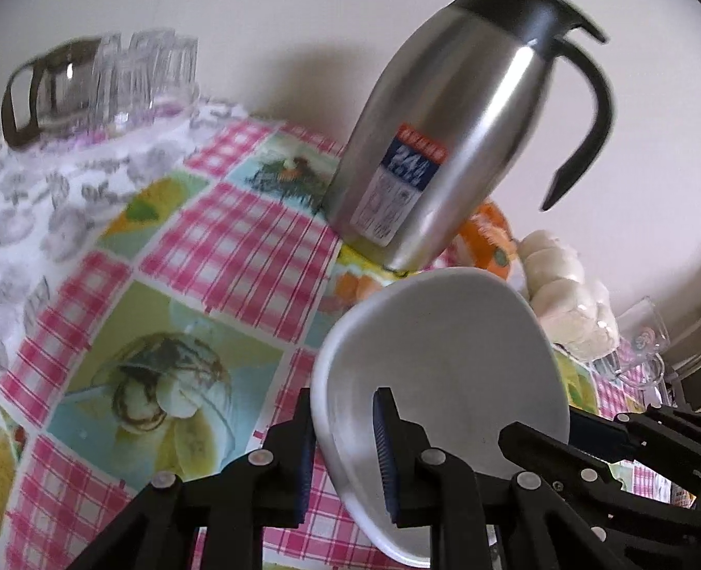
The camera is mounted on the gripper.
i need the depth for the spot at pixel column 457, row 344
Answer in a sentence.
The spot at pixel column 457, row 344 lies at roughly 5.7 inches from the camera.
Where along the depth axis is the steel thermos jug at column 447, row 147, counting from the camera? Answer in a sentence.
The depth at the steel thermos jug at column 447, row 147 is 7.5 inches.
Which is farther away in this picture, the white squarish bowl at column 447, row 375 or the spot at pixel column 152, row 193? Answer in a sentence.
Depth comparison of the white squarish bowl at column 447, row 375 and the spot at pixel column 152, row 193: the farther is the spot at pixel column 152, row 193.
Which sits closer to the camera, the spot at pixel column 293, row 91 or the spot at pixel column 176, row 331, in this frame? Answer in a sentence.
Looking at the spot at pixel column 293, row 91 and the spot at pixel column 176, row 331, the camera sits closer to the spot at pixel column 176, row 331.
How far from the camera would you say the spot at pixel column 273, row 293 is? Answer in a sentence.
The camera is separated from the spot at pixel column 273, row 293 by 8.3 inches.
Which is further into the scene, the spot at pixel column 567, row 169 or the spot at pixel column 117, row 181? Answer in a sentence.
In this photo, of the spot at pixel column 567, row 169 and the spot at pixel column 117, row 181, the more distant one is the spot at pixel column 117, row 181.
